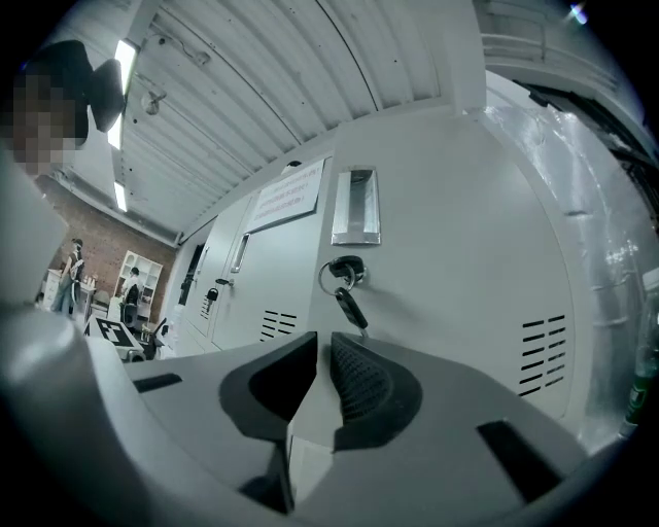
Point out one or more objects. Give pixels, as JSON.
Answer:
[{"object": "recessed handle", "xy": [354, 205]}, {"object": "ring", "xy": [345, 284]}]

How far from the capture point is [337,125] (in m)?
1.062

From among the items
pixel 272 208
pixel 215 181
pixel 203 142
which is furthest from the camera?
pixel 215 181

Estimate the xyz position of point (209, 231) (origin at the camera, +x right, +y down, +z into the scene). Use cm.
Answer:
(-225.9, -52.6, 253.4)

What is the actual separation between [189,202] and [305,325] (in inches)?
127.07

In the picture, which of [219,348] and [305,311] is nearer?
[305,311]

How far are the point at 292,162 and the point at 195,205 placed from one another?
9.497 ft

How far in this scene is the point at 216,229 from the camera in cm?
52.6

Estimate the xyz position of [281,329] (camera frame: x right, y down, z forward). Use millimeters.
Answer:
(-64, 98, 200)

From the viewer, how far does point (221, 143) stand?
118.4 cm

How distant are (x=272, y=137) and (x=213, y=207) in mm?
1722

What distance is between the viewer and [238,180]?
1.707 meters

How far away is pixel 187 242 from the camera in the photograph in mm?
3086

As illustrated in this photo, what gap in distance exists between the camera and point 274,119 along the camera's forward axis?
40.15 inches

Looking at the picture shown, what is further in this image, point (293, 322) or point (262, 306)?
point (262, 306)

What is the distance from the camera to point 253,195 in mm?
441

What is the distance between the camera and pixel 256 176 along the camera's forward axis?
1554mm

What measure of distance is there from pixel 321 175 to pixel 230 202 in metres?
2.060
